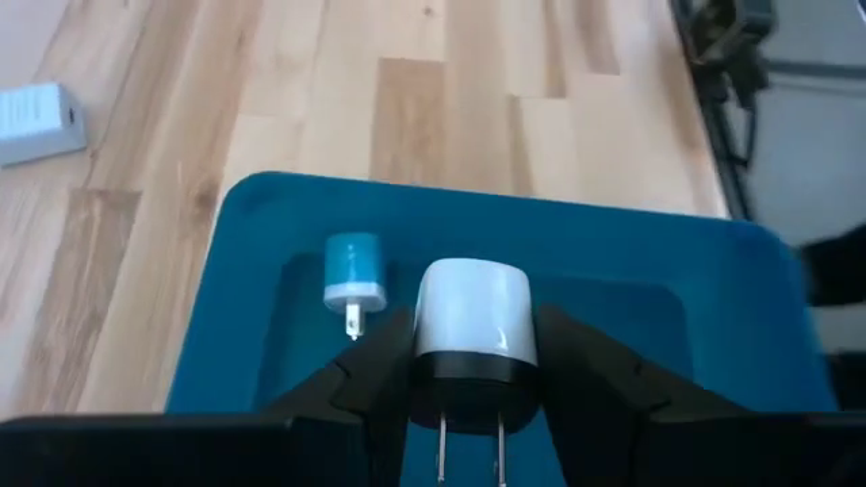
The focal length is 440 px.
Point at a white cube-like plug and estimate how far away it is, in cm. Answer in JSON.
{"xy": [472, 314], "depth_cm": 9.9}
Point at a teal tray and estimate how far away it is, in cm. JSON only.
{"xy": [635, 271], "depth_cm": 24.8}
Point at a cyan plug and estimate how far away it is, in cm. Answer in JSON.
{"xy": [355, 271], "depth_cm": 21.4}
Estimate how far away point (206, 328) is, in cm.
17.4
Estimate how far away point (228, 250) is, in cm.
18.7
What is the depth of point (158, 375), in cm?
22.0
